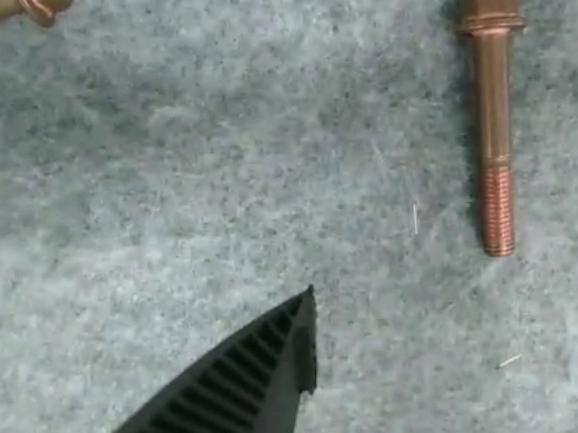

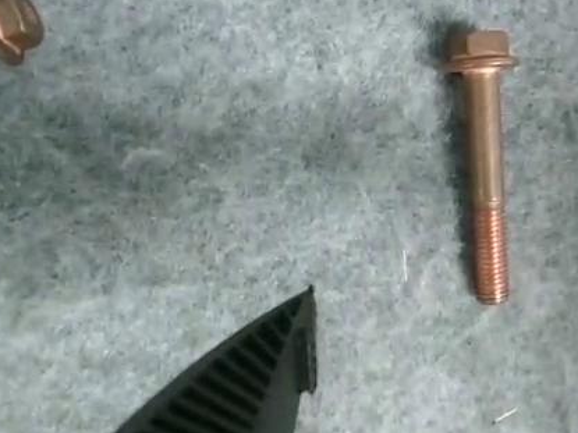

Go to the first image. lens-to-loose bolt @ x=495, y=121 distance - 177 millimetres
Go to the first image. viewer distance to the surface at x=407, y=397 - 191 millimetres
